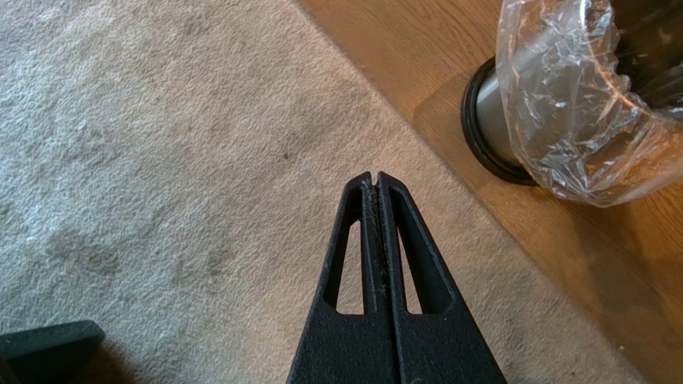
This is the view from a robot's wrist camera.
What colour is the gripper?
The gripper is black.
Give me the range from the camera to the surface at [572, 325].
Close to 66.0 cm.
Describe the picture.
A black gripper points over a light carpet beside a wooden floor, where a bin lined with clear plastic stands.
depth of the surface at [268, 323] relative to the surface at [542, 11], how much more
22.6 cm, approximately.
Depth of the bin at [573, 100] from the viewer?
Its depth is about 40.2 cm.
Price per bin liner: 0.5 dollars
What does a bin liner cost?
A bin liner costs 0.5 dollars.
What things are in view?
A black gripper, a light carpet, a wooden floor, a bin with a clear plastic liner, and a dark object at the lower left are in view.
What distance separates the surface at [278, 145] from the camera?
It's 68.0 cm away.
